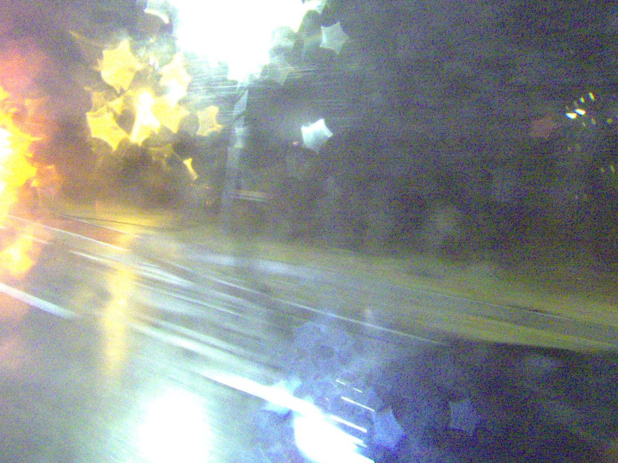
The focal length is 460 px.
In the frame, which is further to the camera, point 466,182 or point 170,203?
point 170,203

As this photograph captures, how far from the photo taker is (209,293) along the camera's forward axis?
9097 millimetres

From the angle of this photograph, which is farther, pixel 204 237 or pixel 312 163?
pixel 312 163

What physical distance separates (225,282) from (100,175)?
39.6 m

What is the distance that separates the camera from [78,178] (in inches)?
1669

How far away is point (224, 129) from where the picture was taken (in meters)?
10.7

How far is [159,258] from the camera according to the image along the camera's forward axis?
482 inches

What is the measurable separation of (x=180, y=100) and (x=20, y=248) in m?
5.21

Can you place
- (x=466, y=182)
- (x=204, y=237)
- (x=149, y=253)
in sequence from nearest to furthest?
(x=149, y=253), (x=466, y=182), (x=204, y=237)

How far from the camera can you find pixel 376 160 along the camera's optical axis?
2277 cm

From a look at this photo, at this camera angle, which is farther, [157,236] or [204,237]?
[204,237]

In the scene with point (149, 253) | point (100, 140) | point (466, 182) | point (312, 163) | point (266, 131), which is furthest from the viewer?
point (100, 140)

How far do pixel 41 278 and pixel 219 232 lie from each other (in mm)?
15210

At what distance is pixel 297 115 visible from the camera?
11.6 m

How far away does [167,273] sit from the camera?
10327 mm

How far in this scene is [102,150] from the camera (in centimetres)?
4743

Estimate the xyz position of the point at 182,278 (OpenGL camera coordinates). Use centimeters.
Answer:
(-266, -96, -980)

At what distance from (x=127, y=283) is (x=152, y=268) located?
2.25m

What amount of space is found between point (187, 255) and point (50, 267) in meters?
4.89

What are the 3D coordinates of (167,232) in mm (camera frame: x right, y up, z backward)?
(-6526, -30, -21454)

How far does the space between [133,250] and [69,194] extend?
30.6m

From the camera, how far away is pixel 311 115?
10.8 metres

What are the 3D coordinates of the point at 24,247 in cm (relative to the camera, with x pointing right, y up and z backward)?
(-664, -35, -1093)
